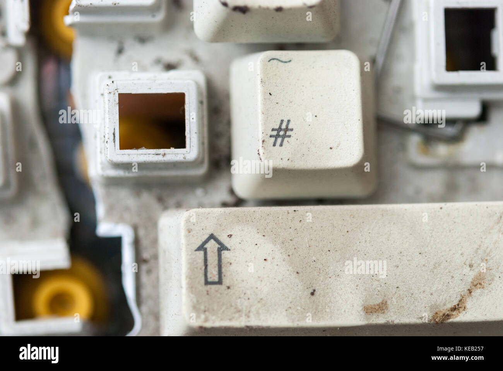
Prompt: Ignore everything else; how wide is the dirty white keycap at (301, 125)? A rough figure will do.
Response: 2cm or so.

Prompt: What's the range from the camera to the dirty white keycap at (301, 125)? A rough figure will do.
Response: That's 9cm.

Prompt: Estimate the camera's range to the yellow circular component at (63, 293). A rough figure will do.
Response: Around 11cm.

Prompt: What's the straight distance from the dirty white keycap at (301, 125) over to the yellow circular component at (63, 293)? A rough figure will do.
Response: Estimated: 5cm.

